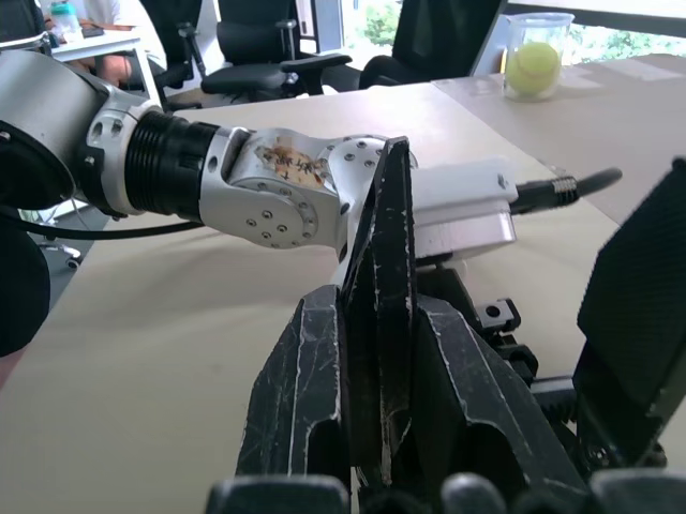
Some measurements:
> Does the surface at (364, 353) appear closer to the camera than the surface at (400, 44) in this picture?
yes
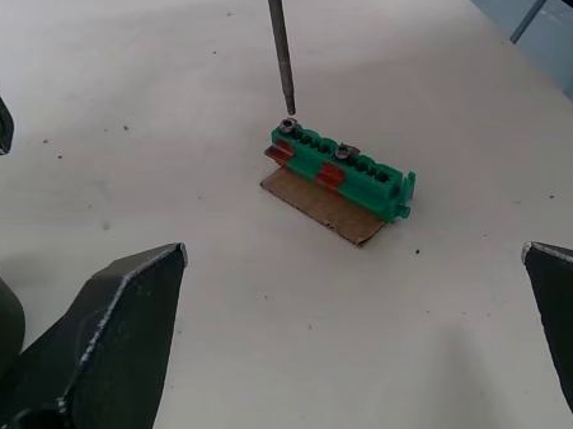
> Does the surface at (344, 185) appear closer to the camera than the surface at (310, 392) in this picture?
no
